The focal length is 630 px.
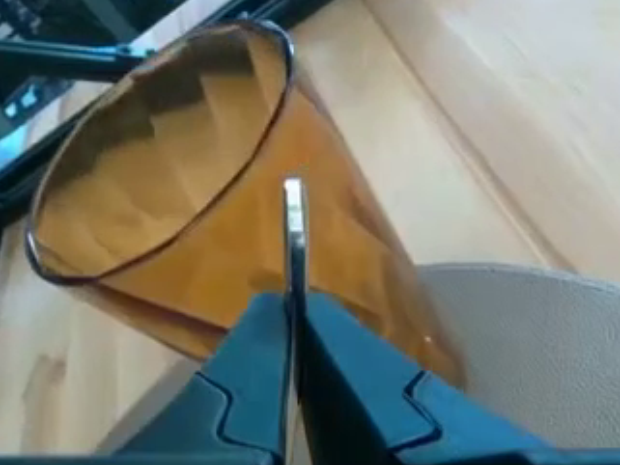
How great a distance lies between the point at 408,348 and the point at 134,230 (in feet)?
0.311

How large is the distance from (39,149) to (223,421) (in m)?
0.571

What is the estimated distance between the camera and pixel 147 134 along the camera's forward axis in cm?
19.8

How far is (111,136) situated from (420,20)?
279 millimetres

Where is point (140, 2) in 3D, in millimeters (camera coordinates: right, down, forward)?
(-451, -609, 1619)

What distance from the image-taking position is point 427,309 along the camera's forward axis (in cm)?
22.9

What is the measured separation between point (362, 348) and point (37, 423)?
1.151 feet

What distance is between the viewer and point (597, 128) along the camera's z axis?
0.967 feet

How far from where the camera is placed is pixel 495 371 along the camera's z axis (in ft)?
0.824

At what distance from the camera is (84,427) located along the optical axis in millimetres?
349

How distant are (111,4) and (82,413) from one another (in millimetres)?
1372

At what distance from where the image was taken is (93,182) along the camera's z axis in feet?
0.622

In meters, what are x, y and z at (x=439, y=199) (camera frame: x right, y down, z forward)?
(0.062, -0.016, 0.318)

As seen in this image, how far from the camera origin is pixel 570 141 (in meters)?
0.298

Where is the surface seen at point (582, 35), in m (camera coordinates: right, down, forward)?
(0.138, -0.101, 0.334)

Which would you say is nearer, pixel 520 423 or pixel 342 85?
pixel 520 423

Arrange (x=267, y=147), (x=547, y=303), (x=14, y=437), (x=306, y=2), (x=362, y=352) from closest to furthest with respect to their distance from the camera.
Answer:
(x=362, y=352), (x=267, y=147), (x=547, y=303), (x=14, y=437), (x=306, y=2)

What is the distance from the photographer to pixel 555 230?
0.275 metres

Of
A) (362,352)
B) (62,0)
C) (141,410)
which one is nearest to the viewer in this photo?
(362,352)

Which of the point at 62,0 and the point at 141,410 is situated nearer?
the point at 141,410

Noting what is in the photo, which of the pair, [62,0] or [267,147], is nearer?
[267,147]

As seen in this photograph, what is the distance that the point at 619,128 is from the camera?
0.289 meters

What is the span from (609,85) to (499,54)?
0.068 meters
